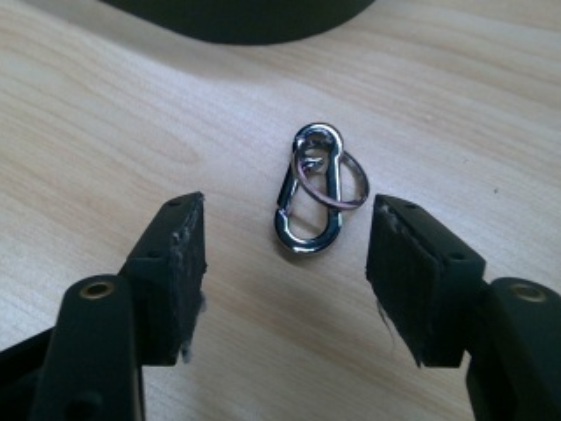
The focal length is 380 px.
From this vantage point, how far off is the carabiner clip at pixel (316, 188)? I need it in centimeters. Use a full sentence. The distance between the lens and the carabiner clip at pixel (316, 188) is 14.0 centimeters.
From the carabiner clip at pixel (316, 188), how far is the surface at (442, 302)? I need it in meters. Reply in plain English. Straight-line distance, the carabiner clip at pixel (316, 188) to the surface at (442, 302): 0.074 meters.
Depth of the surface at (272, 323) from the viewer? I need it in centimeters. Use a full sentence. Relative to the camera, the surface at (272, 323) sits at a depth of 12.6 centimeters.
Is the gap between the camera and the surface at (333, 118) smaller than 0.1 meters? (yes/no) no
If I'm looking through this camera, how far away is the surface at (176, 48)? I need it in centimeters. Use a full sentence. Measured from the camera, the surface at (176, 48) is 15.2 centimeters away.
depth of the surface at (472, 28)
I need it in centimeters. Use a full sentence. From the lens, the surface at (472, 28) is about 16.4 centimeters away.
